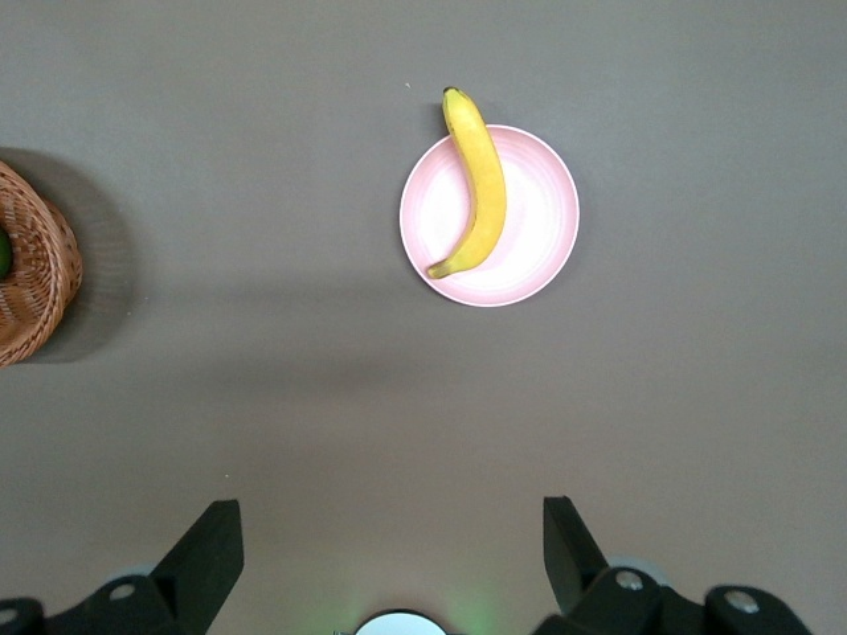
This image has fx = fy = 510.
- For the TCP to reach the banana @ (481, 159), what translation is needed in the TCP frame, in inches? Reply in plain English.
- Relative to the gripper's fingertips, the banana @ (481, 159) is positioned 2.7 inches to the right, 7.0 inches up and 14.7 inches forward.
